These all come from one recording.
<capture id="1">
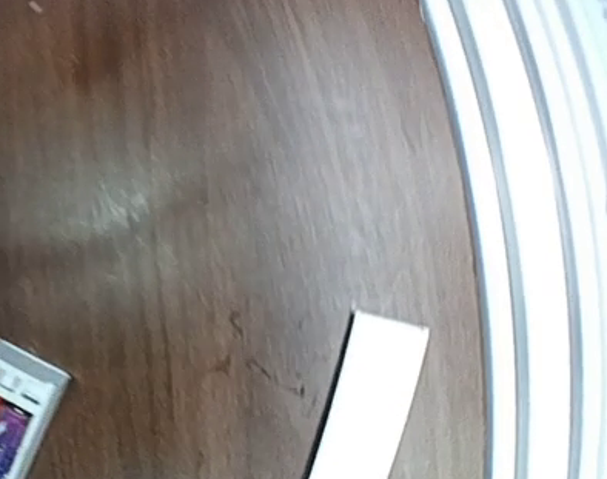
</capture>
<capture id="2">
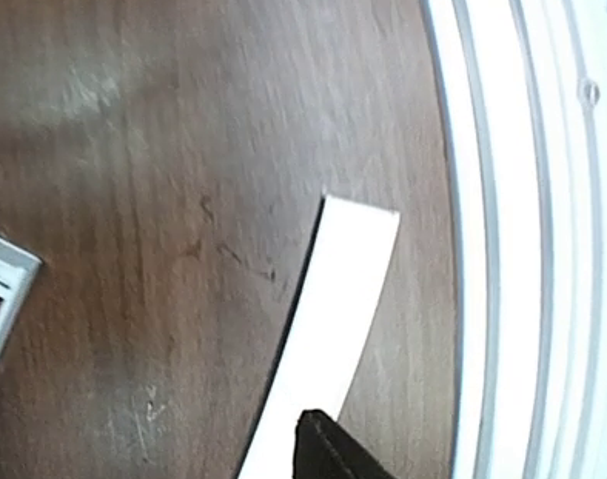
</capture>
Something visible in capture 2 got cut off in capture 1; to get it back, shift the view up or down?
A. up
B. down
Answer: B
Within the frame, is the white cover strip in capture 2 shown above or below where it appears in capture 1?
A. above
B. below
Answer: A
